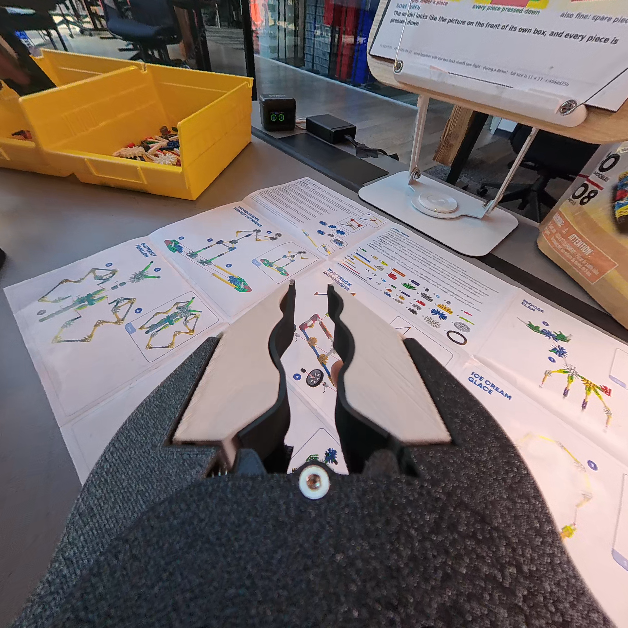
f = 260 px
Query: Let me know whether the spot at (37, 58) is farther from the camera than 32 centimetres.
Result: yes
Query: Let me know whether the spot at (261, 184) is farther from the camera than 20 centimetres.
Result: yes
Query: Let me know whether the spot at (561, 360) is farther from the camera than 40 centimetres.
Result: no
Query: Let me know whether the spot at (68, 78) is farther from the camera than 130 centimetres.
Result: no
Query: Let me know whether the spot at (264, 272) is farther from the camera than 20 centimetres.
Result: yes
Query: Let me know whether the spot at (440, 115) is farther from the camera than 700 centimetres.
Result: no
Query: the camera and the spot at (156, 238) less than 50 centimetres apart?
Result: yes
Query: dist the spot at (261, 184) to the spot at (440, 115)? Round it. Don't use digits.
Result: four hundred eight centimetres
